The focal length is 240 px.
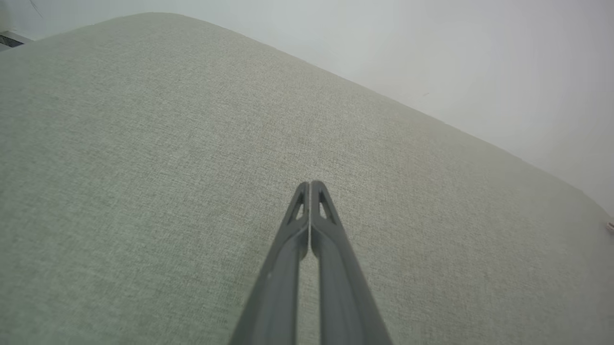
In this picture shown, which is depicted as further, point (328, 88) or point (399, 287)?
point (328, 88)

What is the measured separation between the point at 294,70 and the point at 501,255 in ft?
1.102

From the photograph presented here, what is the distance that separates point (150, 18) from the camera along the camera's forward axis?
0.338 m

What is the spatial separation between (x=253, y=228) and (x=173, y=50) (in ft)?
0.838

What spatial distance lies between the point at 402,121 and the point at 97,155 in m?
0.346

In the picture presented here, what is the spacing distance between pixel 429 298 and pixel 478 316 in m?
0.047

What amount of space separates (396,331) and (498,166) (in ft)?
1.147

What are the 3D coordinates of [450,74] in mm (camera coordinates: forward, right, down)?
(538, 340, -259)

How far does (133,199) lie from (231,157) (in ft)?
0.239

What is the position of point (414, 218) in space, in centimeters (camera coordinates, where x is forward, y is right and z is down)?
(21.0, 9.8, 3.1)

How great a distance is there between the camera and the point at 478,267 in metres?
0.200

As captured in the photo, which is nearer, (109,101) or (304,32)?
(109,101)

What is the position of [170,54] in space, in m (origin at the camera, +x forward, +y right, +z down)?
(0.263, -0.159, -0.151)

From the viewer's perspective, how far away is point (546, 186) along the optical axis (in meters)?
0.393

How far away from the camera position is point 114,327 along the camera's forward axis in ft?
0.353

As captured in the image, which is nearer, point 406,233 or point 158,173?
point 158,173

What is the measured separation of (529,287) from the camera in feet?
0.675

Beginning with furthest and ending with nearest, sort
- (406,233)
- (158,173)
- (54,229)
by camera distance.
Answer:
1. (406,233)
2. (158,173)
3. (54,229)

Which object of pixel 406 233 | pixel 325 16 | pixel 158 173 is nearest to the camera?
pixel 158 173

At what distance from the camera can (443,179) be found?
26.4 centimetres

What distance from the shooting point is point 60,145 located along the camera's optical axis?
0.497 ft

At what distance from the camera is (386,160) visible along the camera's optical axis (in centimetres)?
25.0

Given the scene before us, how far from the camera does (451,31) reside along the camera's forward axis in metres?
0.481
